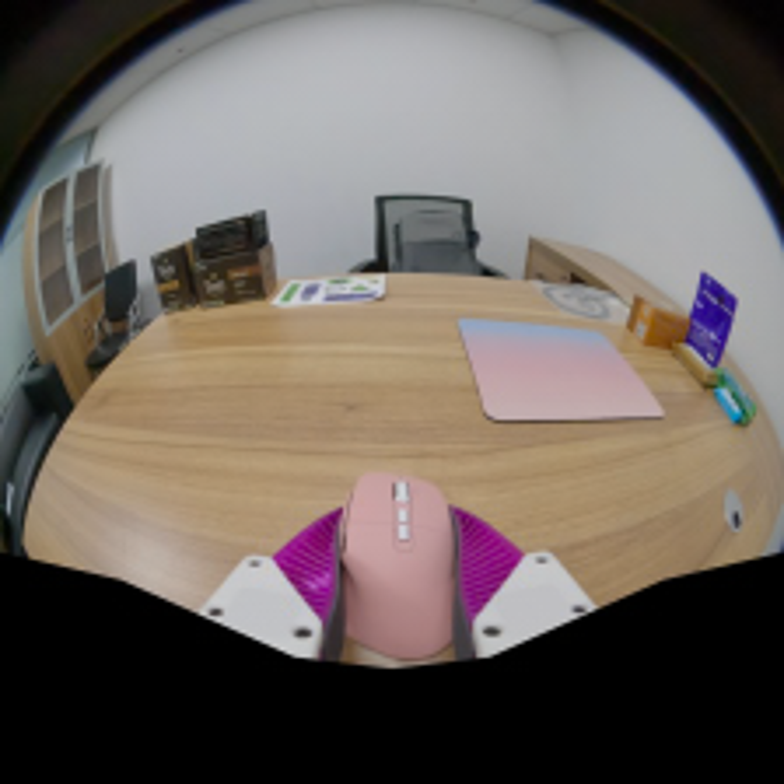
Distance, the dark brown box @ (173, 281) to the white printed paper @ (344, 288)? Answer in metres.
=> 0.378 m
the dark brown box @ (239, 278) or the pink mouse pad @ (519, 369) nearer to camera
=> the pink mouse pad
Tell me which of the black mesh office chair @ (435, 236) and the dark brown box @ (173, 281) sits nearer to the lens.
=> the dark brown box
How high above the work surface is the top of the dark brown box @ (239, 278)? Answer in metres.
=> 0.087 m
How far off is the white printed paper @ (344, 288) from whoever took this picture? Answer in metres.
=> 0.545 m
